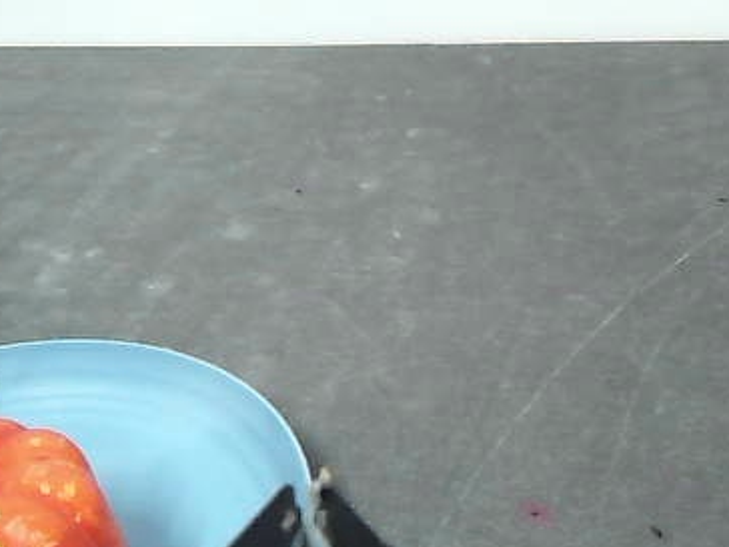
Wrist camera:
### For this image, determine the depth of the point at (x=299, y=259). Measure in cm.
44.3 centimetres

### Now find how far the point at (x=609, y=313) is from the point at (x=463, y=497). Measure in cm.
13.0 centimetres

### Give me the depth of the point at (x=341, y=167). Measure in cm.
54.0 centimetres

